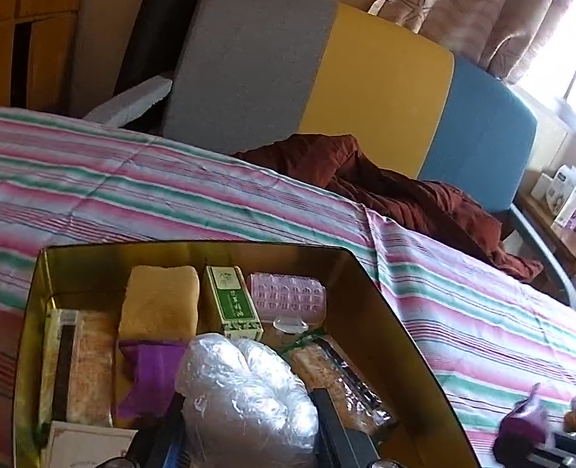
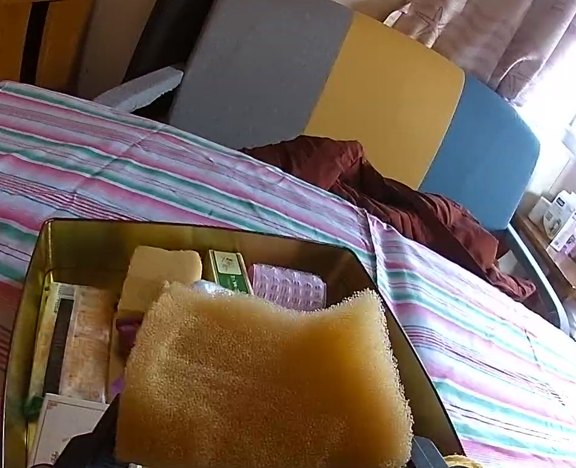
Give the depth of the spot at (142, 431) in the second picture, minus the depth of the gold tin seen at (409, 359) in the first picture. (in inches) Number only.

-8.0

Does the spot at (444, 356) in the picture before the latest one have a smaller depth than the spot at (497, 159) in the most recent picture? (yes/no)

Yes.

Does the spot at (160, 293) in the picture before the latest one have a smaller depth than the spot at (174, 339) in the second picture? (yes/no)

No.

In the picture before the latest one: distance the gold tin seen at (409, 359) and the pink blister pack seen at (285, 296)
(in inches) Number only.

4.5

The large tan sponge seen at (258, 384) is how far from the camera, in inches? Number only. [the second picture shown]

3.4

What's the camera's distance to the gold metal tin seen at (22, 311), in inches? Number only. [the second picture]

6.7

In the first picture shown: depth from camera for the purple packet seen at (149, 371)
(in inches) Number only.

8.1

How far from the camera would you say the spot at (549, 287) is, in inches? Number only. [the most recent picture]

35.1

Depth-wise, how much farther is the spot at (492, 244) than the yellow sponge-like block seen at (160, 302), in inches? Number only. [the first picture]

18.6

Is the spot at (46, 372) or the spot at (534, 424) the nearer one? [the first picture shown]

spot at (534, 424)

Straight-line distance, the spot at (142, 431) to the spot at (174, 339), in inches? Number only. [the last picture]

1.0

